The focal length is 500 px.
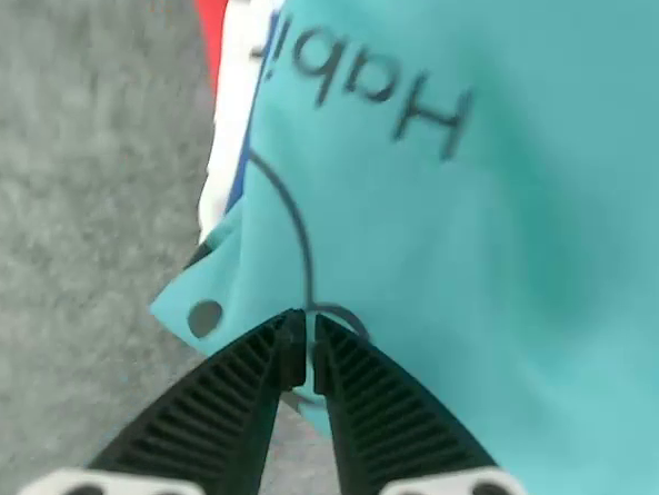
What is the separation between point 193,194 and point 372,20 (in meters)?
0.108

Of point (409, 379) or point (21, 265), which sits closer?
point (409, 379)

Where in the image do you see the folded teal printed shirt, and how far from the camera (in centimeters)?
(477, 199), 14.6 centimeters

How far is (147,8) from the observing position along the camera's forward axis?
0.621 ft

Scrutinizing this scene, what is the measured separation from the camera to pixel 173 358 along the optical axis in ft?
0.765

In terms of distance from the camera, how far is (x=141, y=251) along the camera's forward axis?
0.711 ft

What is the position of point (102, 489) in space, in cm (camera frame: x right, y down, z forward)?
(-3.2, 3.4, 7.1)

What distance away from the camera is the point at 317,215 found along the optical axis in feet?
0.468

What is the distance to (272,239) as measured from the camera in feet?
0.476

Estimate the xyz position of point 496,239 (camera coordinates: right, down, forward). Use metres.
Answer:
(0.050, -0.002, 0.149)

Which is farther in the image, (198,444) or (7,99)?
(7,99)

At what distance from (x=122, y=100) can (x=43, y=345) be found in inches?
4.55

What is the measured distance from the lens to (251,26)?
0.158 m

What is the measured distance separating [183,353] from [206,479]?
0.161m

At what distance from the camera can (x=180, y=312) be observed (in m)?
0.165

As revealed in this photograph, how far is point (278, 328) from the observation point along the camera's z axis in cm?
12.7

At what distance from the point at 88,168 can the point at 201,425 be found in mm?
151

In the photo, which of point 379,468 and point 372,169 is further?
point 372,169
